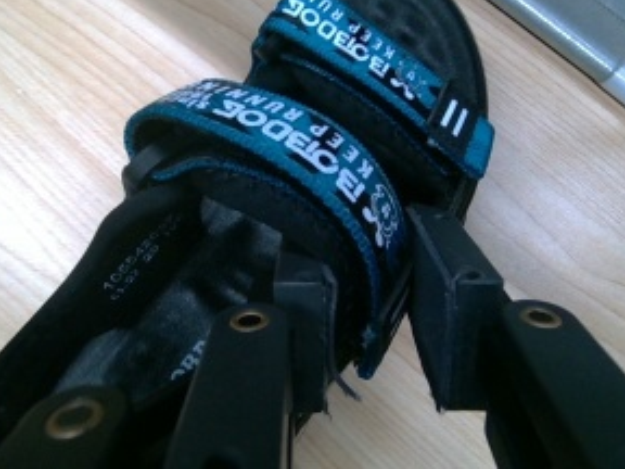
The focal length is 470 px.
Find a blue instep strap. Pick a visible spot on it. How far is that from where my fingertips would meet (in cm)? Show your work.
Where the fingertips would meet: pixel (363, 244), depth ≈ 11.2 cm
Blue instep strap: pixel (341, 42), depth ≈ 9.7 cm
Ahead = object depth - fingertip depth = 9.7 - 11.2 = -1.5 cm
Right of the fingertips ≈ -0.6 cm
Down from the fingertips ≈ -4.3 cm
Total distance = sqrt(ahead^2 + right^2 + down^2) = sqrt((-1.5)^2 + (-0.6)^2 + (-4.3)^2) = 4.6 cm
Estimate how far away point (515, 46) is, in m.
0.178
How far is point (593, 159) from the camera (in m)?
0.175
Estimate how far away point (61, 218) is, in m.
0.163
